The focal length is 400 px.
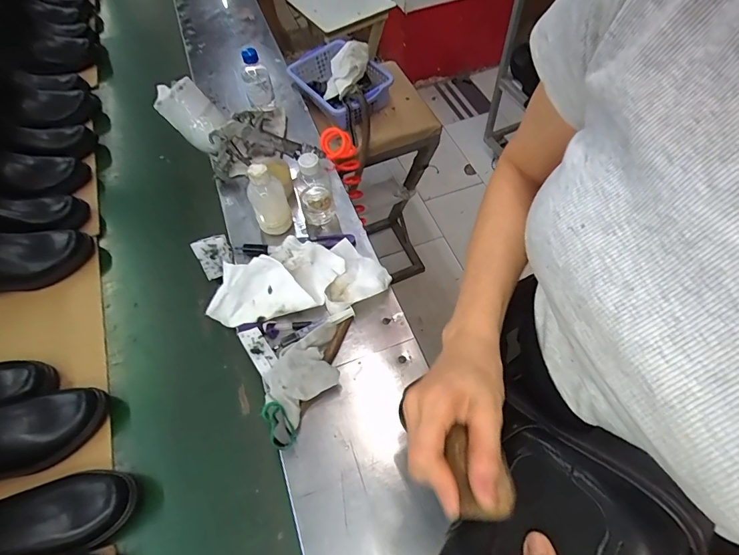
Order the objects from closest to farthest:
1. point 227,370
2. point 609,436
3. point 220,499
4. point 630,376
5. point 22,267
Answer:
point 630,376 < point 609,436 < point 220,499 < point 227,370 < point 22,267

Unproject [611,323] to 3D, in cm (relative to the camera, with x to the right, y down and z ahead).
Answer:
(12.4, 2.3, 20.4)

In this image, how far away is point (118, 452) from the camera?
571mm

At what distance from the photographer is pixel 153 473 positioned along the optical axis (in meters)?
0.554

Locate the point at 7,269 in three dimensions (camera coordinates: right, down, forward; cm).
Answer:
(-62.5, -1.4, 68.9)

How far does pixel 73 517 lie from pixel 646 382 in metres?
0.620

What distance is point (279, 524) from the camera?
0.505m

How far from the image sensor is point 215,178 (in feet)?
2.529

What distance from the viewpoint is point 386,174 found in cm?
136.0

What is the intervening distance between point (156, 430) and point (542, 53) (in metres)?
0.654

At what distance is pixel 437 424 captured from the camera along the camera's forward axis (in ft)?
0.840

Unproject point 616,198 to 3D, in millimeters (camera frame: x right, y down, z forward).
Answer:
(130, -41, 209)

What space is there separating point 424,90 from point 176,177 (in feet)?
5.489

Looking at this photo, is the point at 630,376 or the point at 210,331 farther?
the point at 210,331

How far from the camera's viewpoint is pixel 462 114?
213.1 cm

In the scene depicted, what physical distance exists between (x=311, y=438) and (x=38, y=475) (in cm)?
39.3

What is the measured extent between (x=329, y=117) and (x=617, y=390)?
0.983 m

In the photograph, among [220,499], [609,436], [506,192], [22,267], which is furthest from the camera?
[22,267]

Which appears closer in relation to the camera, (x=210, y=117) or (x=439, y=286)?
(x=210, y=117)

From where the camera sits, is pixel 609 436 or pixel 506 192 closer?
pixel 609 436

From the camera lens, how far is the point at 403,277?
61.77 inches

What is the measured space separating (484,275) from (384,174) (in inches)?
41.41

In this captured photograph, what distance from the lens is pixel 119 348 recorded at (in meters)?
0.653
